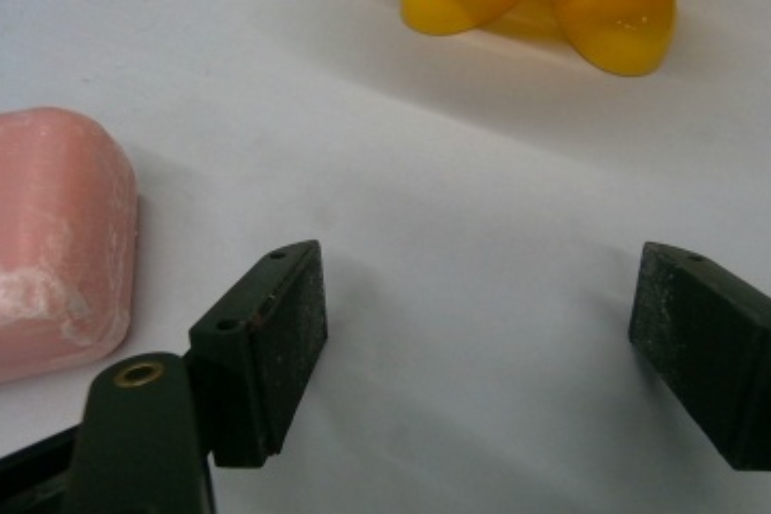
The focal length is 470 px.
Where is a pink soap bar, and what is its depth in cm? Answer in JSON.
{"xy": [61, 176], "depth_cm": 9.1}
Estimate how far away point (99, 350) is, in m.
0.093
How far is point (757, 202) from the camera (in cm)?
12.1
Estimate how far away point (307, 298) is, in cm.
8.3
